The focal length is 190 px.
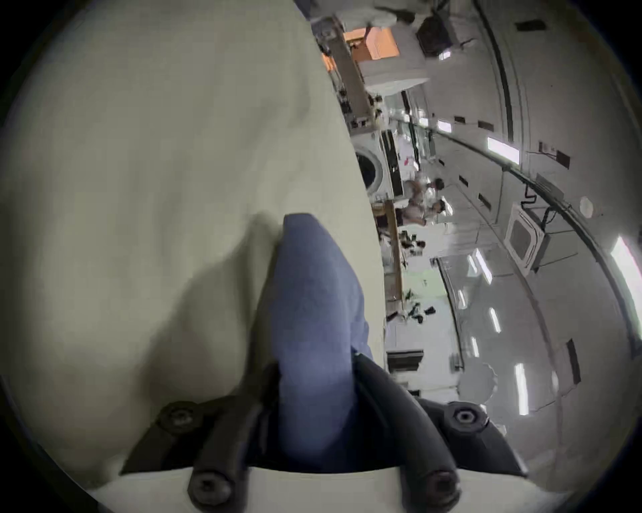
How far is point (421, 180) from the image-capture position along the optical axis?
2.552m

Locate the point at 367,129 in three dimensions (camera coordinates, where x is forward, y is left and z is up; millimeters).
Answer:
(1218, -350, 981)

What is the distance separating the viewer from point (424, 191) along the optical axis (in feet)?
8.604

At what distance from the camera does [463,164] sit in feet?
22.292

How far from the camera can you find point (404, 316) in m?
3.891

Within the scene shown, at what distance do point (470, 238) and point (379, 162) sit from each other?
6915 mm

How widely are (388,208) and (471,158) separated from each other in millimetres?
8378

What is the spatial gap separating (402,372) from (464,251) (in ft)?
17.988

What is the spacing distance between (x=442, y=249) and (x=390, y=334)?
13.222 ft

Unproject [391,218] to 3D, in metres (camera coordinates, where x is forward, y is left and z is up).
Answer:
(1.645, -0.635, 0.352)

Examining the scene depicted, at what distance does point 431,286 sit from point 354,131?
506.1 cm

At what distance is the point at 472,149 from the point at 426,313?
15.568 ft

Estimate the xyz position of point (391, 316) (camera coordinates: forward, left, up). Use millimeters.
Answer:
(4219, -1669, -1422)

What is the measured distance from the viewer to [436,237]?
6.249 metres

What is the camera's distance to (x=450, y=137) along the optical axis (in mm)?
4866

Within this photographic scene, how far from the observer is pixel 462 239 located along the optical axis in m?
5.959

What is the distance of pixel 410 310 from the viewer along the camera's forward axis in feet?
12.581

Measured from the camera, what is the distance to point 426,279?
518.6 cm
